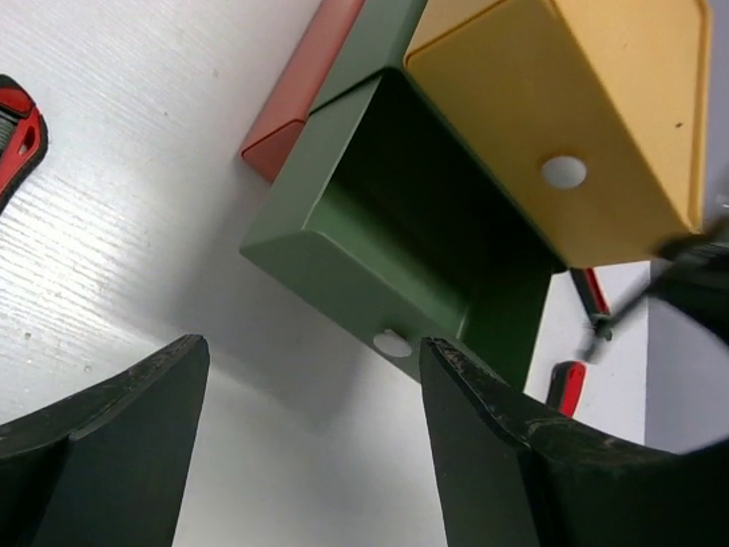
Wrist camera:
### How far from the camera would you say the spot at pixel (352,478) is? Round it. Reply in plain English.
The spot at pixel (352,478) lies at roughly 39cm from the camera.

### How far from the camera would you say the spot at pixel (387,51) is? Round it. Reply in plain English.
The spot at pixel (387,51) lies at roughly 26cm from the camera.

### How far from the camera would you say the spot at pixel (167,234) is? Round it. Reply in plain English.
The spot at pixel (167,234) lies at roughly 31cm from the camera.

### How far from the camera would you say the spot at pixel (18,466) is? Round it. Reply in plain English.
The spot at pixel (18,466) lies at roughly 6cm from the camera.

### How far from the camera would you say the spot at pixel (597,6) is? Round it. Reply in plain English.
The spot at pixel (597,6) lies at roughly 24cm from the camera.

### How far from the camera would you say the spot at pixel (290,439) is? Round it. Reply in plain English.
The spot at pixel (290,439) lies at roughly 36cm from the camera.

